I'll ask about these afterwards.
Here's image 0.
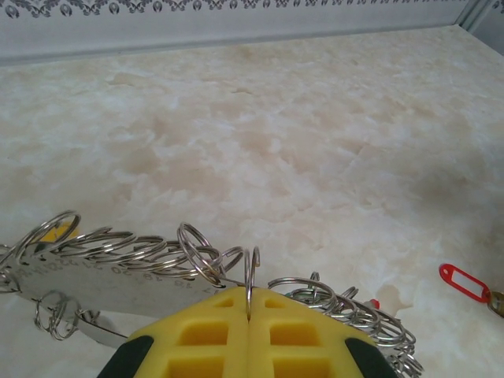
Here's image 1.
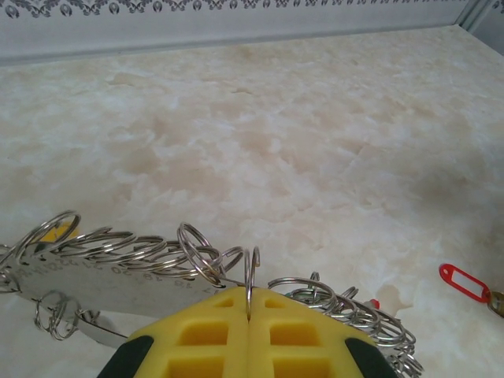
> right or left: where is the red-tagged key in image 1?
right
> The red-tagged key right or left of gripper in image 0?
right
